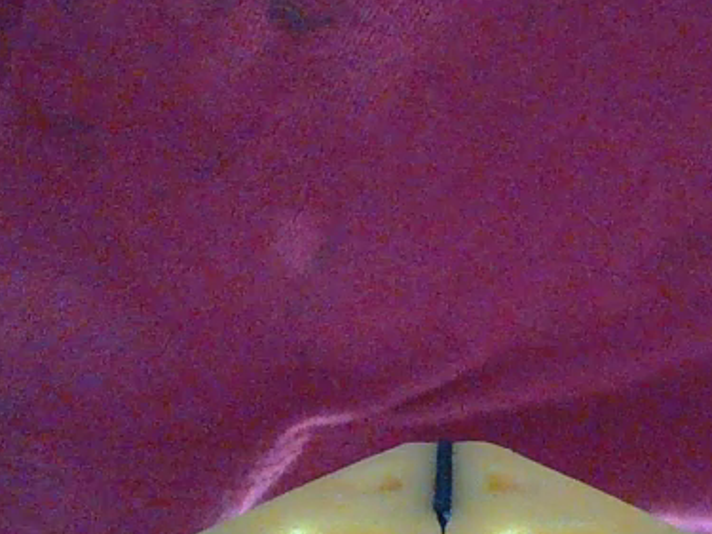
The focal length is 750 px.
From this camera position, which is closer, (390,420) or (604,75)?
(604,75)

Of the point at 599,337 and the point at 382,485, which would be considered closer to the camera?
the point at 382,485

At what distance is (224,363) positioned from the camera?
0.478ft

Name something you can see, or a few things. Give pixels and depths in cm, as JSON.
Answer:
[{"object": "red t-shirt", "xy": [456, 92], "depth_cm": 12.0}]

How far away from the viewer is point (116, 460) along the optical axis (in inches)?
6.19

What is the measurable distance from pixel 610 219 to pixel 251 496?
0.091m

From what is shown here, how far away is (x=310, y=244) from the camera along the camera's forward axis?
0.133 metres

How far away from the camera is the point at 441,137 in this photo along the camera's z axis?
123mm

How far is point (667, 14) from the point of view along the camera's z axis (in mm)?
112

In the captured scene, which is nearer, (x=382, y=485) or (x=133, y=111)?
(x=382, y=485)

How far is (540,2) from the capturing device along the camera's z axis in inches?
4.45

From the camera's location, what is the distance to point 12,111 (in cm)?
12.6

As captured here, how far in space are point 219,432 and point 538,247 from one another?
0.072m

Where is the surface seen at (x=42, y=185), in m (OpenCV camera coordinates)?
(-0.053, -0.014, 0.132)

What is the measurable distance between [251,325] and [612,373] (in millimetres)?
69

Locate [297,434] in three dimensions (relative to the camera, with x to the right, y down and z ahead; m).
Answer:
(-0.011, 0.032, 0.152)

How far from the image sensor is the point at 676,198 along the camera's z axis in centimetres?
12.6

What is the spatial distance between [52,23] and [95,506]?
0.317ft
